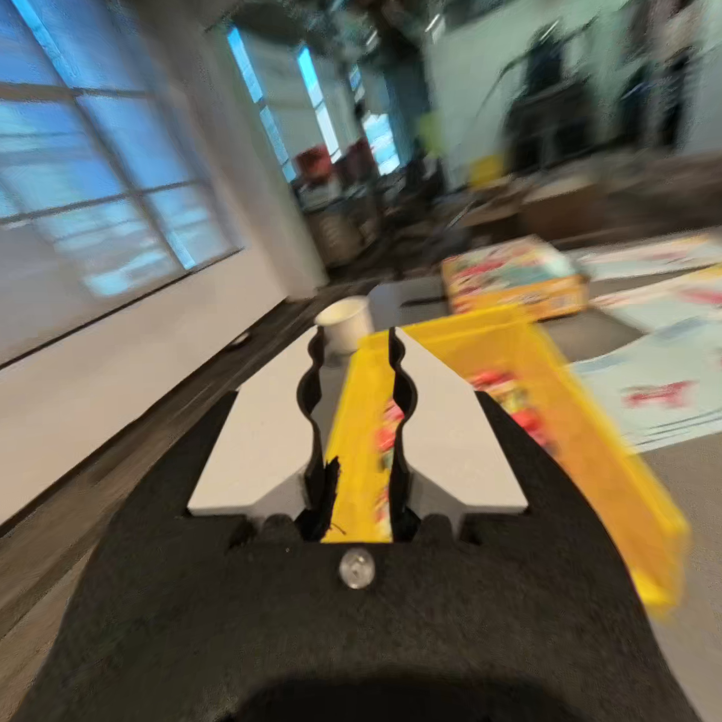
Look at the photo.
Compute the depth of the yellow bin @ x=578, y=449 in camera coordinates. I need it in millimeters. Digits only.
251

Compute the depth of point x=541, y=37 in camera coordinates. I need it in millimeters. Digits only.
4628

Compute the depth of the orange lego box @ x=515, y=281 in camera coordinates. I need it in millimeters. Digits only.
511

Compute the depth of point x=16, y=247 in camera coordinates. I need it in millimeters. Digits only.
1859

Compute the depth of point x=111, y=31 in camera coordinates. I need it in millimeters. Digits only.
2376

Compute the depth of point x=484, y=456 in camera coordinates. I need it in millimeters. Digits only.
74

